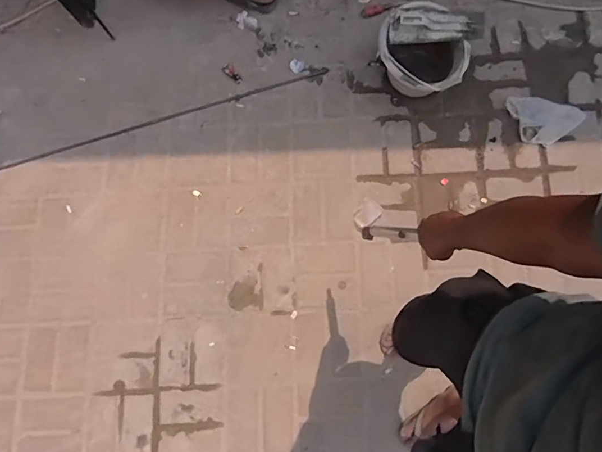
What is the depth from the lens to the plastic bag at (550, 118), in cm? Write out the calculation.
Edges: (505, 100), (584, 120)
Real size parallel to the image plane ≈ 27.4 cm
Size in the image = √((584 − 505)² + (120 − 100)²) = 81 px
Focal length ≈ 440 px
Depth = focal length × real size / size in the image = 440 × 27.4 / 81 = 148.8 cm
